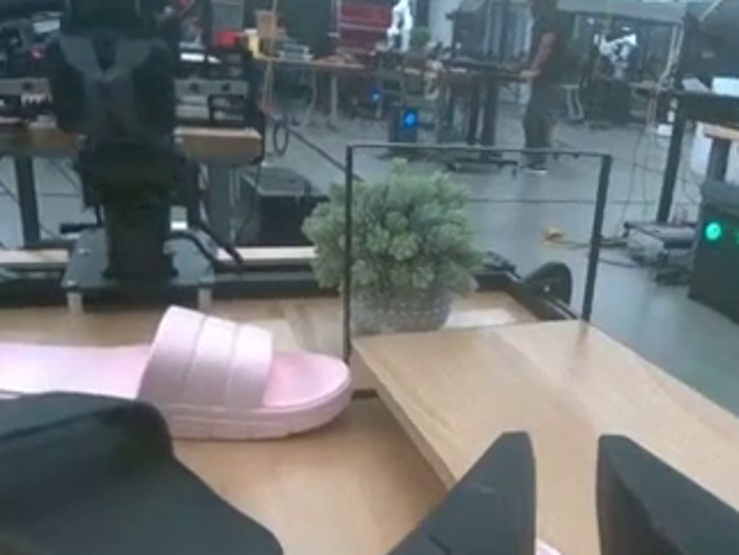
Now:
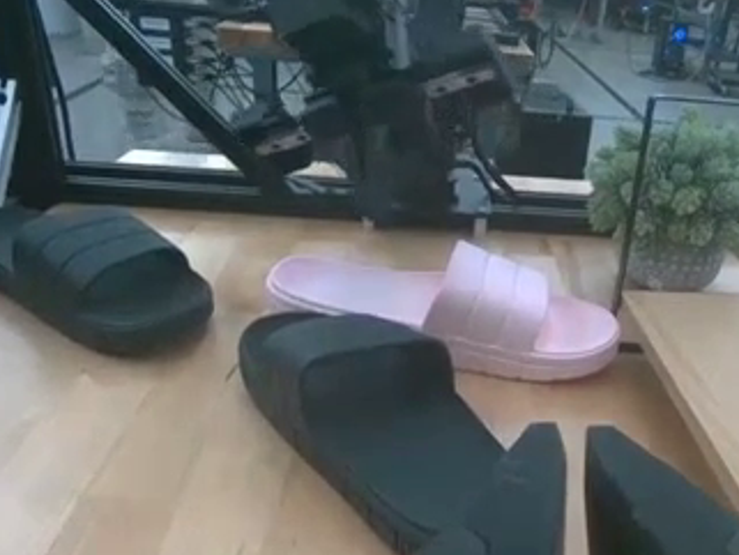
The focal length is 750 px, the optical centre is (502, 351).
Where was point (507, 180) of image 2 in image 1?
[238, 252]
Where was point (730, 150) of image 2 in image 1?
[440, 196]
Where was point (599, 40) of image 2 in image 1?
[334, 127]
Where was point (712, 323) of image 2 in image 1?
[440, 357]
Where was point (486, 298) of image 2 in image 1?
[203, 359]
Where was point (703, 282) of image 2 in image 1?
[434, 324]
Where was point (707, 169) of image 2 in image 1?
[420, 214]
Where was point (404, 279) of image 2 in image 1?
[113, 356]
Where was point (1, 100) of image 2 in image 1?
out of view
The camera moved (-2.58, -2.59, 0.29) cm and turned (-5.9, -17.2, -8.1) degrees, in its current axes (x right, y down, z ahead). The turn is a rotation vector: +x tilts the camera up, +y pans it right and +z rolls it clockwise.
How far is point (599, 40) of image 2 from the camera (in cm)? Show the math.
In image 1: (334, 127)
Lens distortion: small
With the camera's turn undone = (334, 127) rotated by (5.9, 17.2, 8.1) degrees = (599, 38)
Shift in y = 38 - 40 = -2 px, too small to triangulate
Depth ≈ 456.5 cm
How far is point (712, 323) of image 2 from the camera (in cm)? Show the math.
In image 1: (440, 357)
Lens distortion: small
With the camera's turn undone = (440, 357) rotated by (5.9, 17.2, 8.1) degrees = (673, 286)
Shift in x = 673 - 712 = -39 px
Pixels from centre = 673 - 502 = 171 px
Depth = (focal length · move right - pixels from centre · move ahead) / shift = (750 · (-2.58) - 171 · 0.29) / (-39) = (-1935 - 49.59) / (-39) = -1984.59 / (-39) = 50.9 cm
